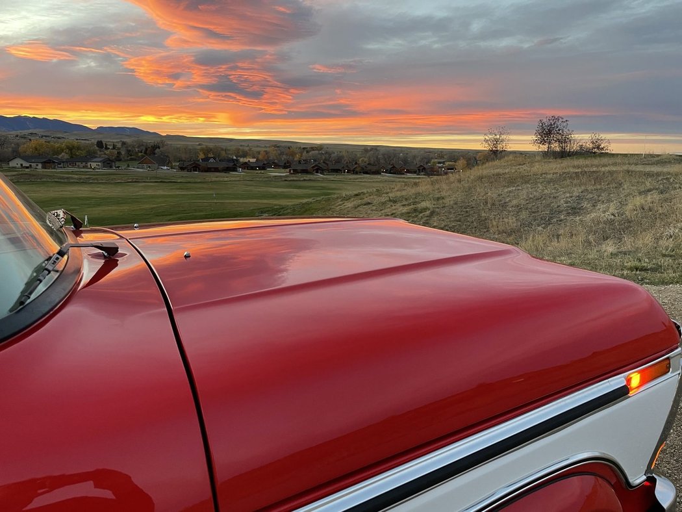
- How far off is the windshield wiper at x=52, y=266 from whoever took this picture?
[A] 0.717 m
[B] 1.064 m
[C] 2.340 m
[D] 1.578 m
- [D]
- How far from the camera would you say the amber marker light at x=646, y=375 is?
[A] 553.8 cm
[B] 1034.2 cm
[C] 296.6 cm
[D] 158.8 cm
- [D]
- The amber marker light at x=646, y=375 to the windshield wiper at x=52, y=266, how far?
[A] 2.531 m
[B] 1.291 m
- [B]
